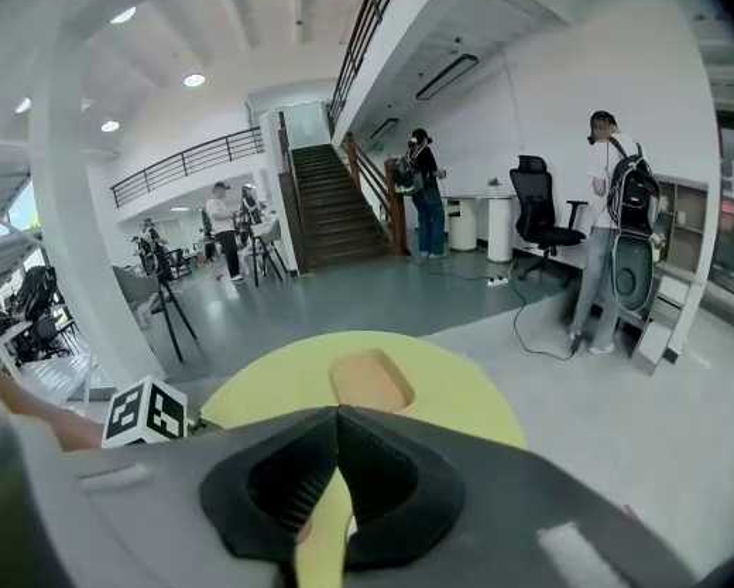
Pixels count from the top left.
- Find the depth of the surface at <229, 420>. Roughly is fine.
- ~0.3 m.
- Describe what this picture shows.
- A gripper is in front of a round yellow-green surface with an orange tray on it, in a large white room with a staircase, an office chair and several people, some wearing backpacks.
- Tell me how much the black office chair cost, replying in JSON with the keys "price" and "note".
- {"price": null, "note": "The price of the chair can't be told from the photo."}
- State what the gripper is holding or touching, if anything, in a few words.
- Nothing that can be seen
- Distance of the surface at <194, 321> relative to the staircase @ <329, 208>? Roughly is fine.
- ~2.8 m.
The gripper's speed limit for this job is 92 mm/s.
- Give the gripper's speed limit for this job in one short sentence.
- The gripper's speed limit is 92 mm/s.
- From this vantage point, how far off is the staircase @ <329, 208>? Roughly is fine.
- ~3.6 m.
